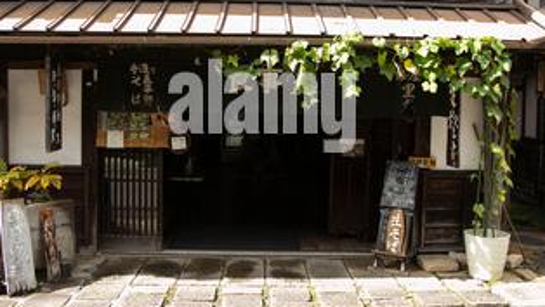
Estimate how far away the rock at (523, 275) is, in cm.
922.7
